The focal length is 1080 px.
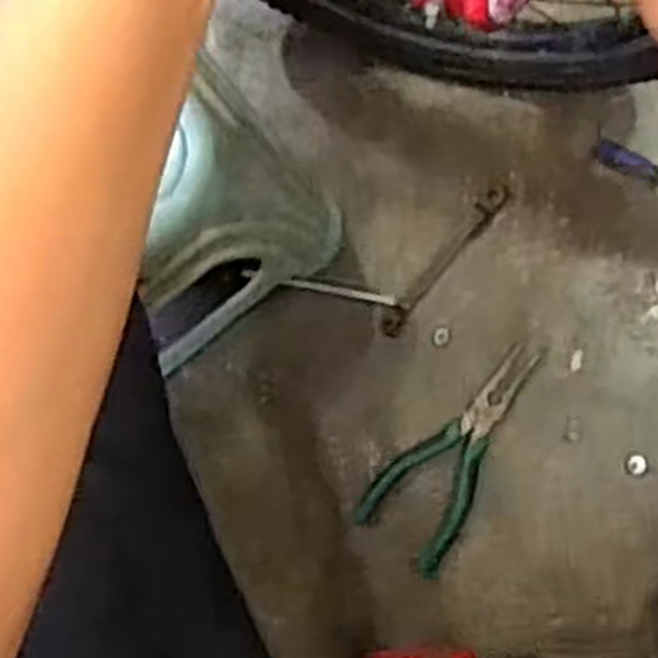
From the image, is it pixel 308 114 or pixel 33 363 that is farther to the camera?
pixel 308 114

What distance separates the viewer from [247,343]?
859 mm

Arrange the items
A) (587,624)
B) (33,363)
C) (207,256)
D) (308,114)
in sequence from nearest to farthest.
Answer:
(33,363)
(207,256)
(587,624)
(308,114)

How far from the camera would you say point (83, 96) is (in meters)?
0.256

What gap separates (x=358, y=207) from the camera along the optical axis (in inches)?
33.63

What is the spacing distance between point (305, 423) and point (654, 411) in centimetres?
26.8

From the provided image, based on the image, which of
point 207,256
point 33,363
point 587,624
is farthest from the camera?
point 587,624

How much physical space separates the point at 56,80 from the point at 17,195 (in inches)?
1.16

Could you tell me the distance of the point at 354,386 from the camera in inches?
33.42

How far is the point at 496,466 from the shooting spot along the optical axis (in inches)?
32.41

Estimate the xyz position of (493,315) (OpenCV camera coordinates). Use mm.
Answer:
(128, -10, 844)

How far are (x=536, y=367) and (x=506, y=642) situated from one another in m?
0.211

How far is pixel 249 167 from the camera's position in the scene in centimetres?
70.0

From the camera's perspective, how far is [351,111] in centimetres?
88.0

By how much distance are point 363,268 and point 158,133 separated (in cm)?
56.7

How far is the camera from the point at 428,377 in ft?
2.777

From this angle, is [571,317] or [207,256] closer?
[207,256]

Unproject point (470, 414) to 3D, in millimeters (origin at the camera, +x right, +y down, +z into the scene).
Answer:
(108, 66, 825)

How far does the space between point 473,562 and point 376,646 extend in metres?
0.099

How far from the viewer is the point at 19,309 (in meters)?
0.243

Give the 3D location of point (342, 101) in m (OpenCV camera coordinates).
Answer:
(0.011, -0.183, 0.881)

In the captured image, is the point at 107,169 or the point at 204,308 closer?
the point at 107,169

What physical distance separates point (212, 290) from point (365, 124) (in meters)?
0.181
